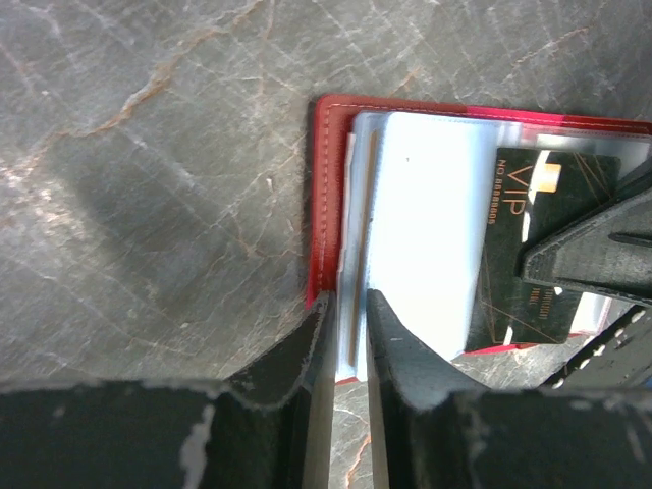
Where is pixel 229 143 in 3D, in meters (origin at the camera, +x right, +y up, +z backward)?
(-0.028, 0.029, -0.130)

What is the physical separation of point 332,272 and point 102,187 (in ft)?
0.242

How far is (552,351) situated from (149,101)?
0.700 feet

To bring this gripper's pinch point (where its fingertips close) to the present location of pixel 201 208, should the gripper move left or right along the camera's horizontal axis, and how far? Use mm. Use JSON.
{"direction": "left", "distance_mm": 45}

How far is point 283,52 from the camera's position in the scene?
0.128m

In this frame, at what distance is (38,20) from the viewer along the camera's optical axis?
106 millimetres

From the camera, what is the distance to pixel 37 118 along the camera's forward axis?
0.366 ft

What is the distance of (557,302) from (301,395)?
0.506 feet

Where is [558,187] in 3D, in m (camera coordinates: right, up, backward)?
(0.091, 0.022, -0.166)

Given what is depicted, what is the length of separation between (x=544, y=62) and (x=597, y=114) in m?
0.041

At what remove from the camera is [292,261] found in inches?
5.84

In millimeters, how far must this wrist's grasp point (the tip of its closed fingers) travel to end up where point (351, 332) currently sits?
17

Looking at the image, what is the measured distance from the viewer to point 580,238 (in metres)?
0.165

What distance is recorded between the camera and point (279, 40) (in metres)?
0.127

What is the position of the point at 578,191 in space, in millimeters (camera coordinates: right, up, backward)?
(100, 21, -168)

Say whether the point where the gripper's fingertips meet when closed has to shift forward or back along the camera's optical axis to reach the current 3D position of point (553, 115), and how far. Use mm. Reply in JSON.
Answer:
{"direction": "forward", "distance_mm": 18}

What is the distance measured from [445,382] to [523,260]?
4.53 inches

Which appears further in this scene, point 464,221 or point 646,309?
point 646,309

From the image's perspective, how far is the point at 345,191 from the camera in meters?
0.144

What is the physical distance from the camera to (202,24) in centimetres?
11.9

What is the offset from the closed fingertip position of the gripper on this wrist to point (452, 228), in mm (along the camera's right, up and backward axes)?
(39, 25, -11)

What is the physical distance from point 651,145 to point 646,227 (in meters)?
0.053

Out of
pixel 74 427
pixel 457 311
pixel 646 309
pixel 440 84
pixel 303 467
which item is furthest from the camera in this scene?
pixel 646 309

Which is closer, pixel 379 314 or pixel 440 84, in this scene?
pixel 379 314

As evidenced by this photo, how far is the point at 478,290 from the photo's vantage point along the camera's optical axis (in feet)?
0.572

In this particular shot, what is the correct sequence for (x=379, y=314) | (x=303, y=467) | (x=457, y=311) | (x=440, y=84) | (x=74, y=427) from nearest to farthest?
(x=74, y=427) → (x=303, y=467) → (x=379, y=314) → (x=440, y=84) → (x=457, y=311)
